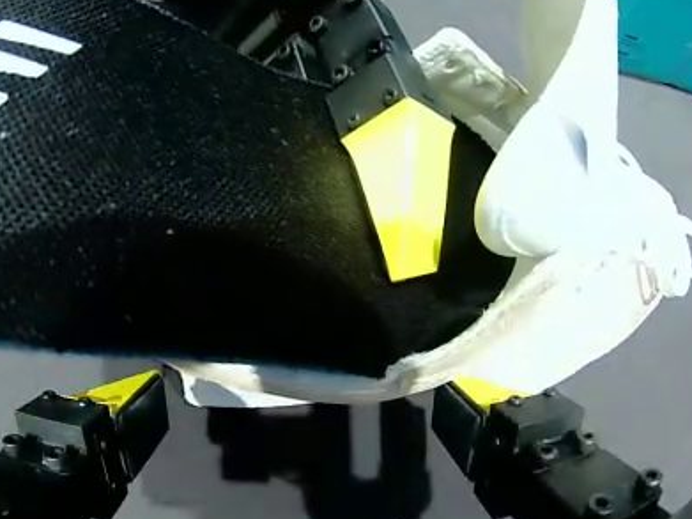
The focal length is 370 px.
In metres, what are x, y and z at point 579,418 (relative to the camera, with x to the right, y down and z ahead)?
(0.058, 0.039, 0.072)

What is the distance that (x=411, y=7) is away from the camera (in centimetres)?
27.8

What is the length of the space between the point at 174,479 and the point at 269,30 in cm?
19.6

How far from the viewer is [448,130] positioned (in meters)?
0.084

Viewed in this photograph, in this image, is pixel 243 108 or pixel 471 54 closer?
pixel 243 108

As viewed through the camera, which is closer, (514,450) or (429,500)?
(514,450)

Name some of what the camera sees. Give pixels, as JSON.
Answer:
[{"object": "shoe", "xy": [576, 172]}]

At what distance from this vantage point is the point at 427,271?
8.7cm

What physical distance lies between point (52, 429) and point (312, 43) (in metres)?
0.119

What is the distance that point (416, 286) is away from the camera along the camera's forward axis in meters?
0.089

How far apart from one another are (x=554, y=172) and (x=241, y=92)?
5.9 centimetres

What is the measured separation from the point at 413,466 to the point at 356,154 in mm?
148

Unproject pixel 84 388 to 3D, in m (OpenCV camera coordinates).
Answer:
(-0.138, 0.072, 0.157)

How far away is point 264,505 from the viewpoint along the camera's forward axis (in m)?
0.147

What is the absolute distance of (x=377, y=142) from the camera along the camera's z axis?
0.077 meters

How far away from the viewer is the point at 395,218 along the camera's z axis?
7.8cm

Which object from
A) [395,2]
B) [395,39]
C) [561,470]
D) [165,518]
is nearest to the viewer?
[561,470]

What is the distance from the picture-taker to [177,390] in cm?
16.3
